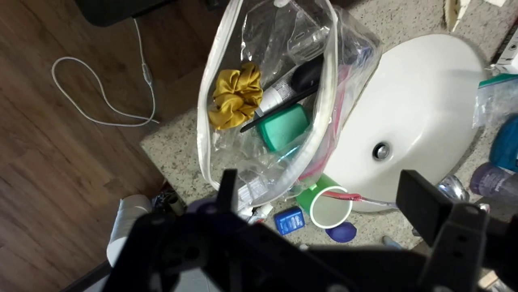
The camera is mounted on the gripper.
Input: To get the green cup over to the gold scrunchie, would it have to go right or left in the image? Format: JSON
Output: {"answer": "left"}
Input: If the robot picked up the gold scrunchie, which way would it have to carry it in the image to reach the green cup, down or up? Format: JSON
Output: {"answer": "down"}
Input: Would you say the gold scrunchie is narrower than 10cm? Format: JSON
Output: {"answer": true}
